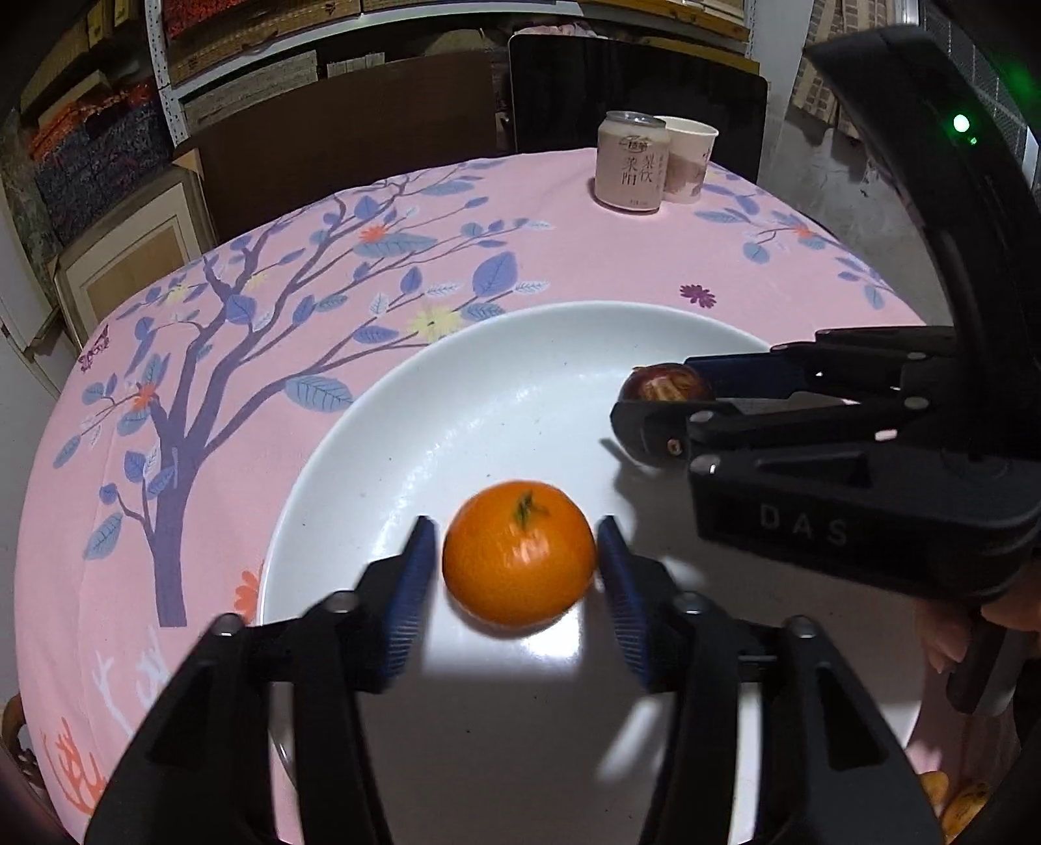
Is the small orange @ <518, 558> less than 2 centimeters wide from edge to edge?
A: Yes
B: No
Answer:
B: No
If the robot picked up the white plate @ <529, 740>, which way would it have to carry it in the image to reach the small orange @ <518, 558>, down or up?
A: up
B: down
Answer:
A: up
